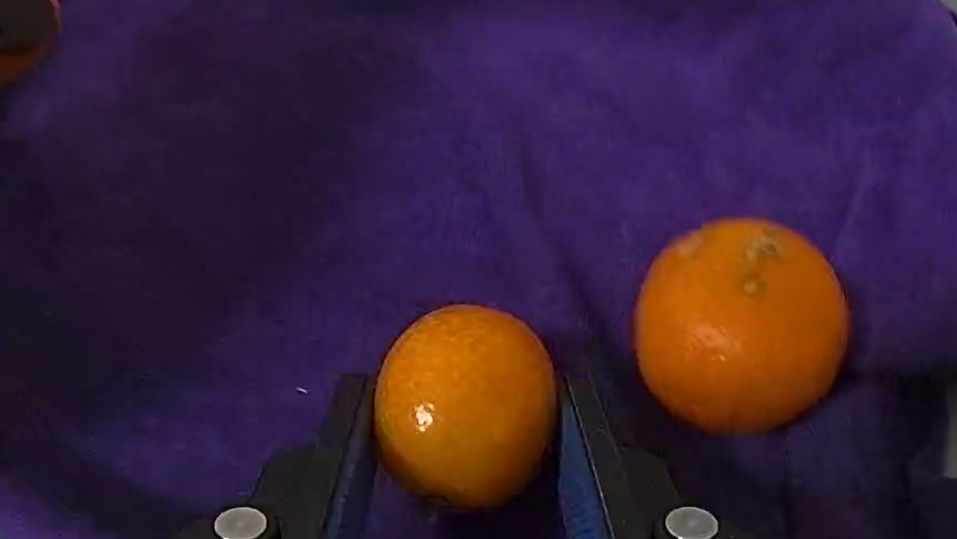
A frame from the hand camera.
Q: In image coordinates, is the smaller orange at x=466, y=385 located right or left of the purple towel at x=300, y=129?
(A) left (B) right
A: (B) right
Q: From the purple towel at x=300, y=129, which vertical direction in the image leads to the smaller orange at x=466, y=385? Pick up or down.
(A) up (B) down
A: (B) down
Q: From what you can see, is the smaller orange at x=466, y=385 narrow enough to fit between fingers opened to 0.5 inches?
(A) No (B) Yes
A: (A) No
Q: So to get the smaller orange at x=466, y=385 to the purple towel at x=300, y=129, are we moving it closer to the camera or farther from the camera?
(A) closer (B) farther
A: (B) farther
